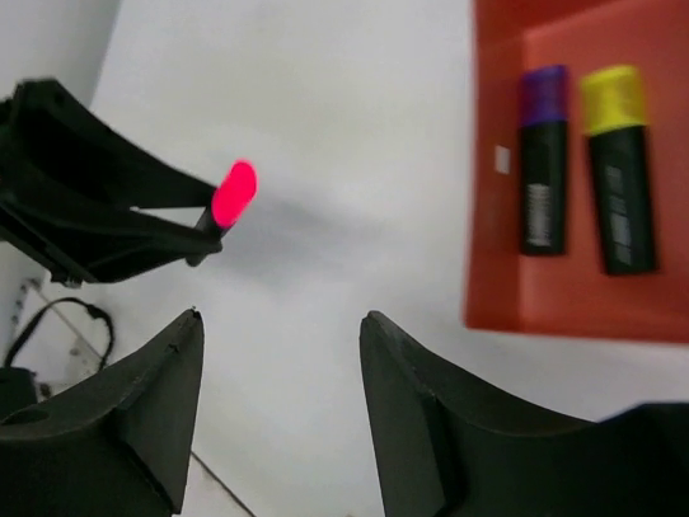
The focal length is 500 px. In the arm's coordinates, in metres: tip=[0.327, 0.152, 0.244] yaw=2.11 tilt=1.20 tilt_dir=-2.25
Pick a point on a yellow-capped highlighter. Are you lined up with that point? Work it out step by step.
Yellow-capped highlighter: at (614, 108)
Spot straight below the gripper: (536, 335)
Gap right in the image ≈ 0.073 m
Gap up in the image ≈ 0.109 m
Image right, in the arm's axes = (cos(yaw), sin(yaw)) = (cos(2.11), sin(2.11)) = (-0.513, 0.858)
Image up, in the arm's axes = (-sin(yaw), cos(yaw)) = (-0.858, -0.513)
Move = gap right · image right + gap up · image up = 0.073 · (-0.513, 0.858) + 0.109 · (-0.858, -0.513) = (-0.131, 0.007) m
New position = tip + move = (0.327, 0.152) + (-0.131, 0.007) = (0.196, 0.159) m
Length of the move = √((-0.131)² + 0.007²) = 0.131 m
Lined up (within 0.02 m)? 0.131 ≥ 0.02, so no
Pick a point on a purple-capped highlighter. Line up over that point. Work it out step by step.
Purple-capped highlighter: at (543, 88)
Spot straight below the gripper: (536, 335)
Gap right in the image ≈ 0.042 m
Gap up in the image ≈ 0.132 m
Image right, in the arm's axes = (cos(yaw), sin(yaw)) = (cos(2.11), sin(2.11)) = (-0.513, 0.858)
Image up, in the arm's axes = (-sin(yaw), cos(yaw)) = (-0.858, -0.513)
Move = gap right · image right + gap up · image up = 0.042 · (-0.513, 0.858) + 0.132 · (-0.858, -0.513) = (-0.135, -0.032) m
New position = tip + move = (0.327, 0.152) + (-0.135, -0.032) = (0.192, 0.120) m
Length of the move = √((-0.135)² + (-0.032)²) = 0.139 m
Lined up before the move (within 0.02 m)? 0.139 ≥ 0.02, so no
